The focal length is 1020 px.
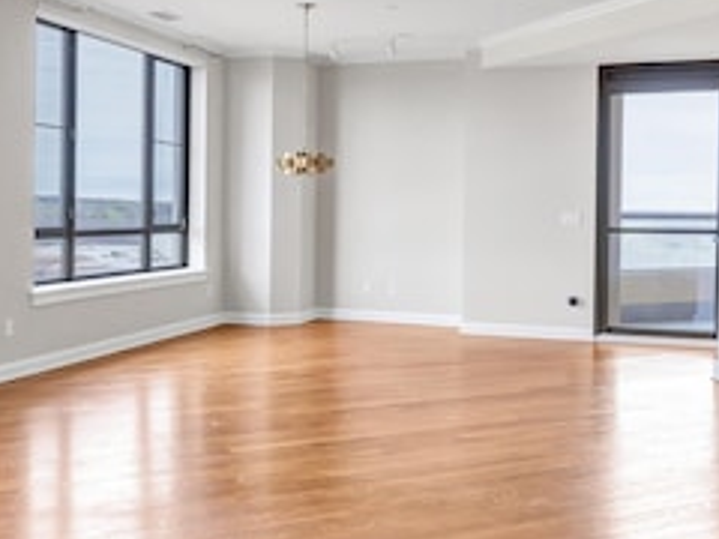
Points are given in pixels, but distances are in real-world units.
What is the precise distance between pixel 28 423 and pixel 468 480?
2.60m

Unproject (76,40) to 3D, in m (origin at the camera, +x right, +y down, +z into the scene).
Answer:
(-2.25, -1.82, 8.08)

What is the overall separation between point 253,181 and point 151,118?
1.45 metres

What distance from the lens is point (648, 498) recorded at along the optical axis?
4426 mm

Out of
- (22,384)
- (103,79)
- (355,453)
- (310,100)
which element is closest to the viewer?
(355,453)

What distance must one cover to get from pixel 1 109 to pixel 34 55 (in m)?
0.57

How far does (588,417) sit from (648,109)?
14.3 feet

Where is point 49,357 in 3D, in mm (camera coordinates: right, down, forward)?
(-2324, 660, 7648)

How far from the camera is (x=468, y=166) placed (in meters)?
10.00

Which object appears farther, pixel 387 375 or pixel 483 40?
pixel 483 40

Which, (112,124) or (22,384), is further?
(112,124)

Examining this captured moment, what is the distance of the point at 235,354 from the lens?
8.47m

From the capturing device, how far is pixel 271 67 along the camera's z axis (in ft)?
33.8

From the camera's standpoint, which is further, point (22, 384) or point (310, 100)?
point (310, 100)

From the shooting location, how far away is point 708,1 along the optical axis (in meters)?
6.86

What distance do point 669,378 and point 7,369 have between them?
4.78 metres

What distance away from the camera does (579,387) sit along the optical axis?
715cm

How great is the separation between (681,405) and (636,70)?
3.98 m

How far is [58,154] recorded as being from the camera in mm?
7895

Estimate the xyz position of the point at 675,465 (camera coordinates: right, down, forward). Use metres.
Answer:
(1.54, 0.95, 5.00)

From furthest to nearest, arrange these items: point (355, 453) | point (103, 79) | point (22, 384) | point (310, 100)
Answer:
point (310, 100) → point (103, 79) → point (22, 384) → point (355, 453)

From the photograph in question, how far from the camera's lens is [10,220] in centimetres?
714

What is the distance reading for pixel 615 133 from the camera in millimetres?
9616
